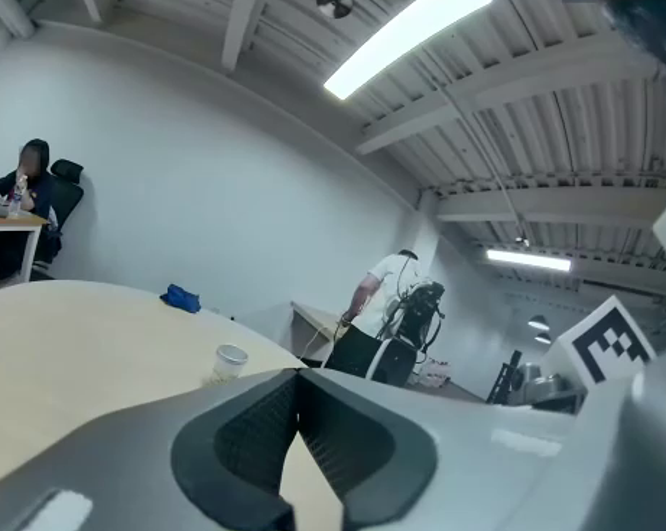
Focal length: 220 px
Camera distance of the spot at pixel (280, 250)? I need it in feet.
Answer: The depth is 6.7ft.
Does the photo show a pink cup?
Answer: no
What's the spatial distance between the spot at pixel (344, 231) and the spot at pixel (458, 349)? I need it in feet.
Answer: They're about 12.4ft apart.
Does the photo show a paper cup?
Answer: yes
